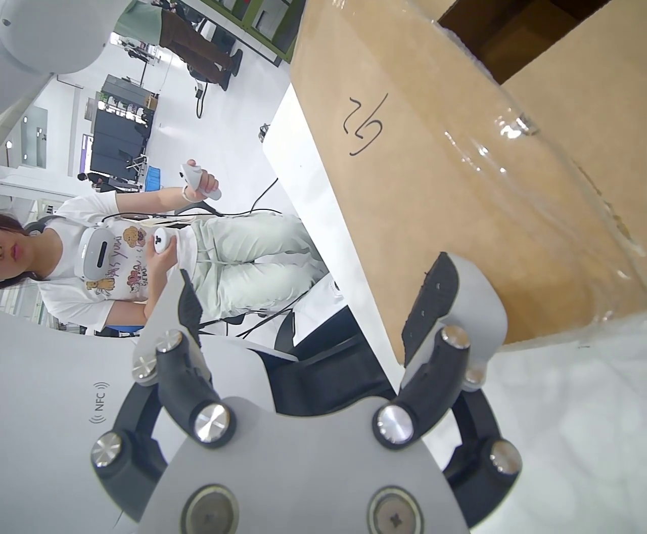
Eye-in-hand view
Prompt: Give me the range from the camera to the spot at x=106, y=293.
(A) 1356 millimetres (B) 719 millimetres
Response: B

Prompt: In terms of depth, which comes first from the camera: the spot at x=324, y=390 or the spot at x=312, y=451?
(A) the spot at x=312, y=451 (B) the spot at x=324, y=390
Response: A

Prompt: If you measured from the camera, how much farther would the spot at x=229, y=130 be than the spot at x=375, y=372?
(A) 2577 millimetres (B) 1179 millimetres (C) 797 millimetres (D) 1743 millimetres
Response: D

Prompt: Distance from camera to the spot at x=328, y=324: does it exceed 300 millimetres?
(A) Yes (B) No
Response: A

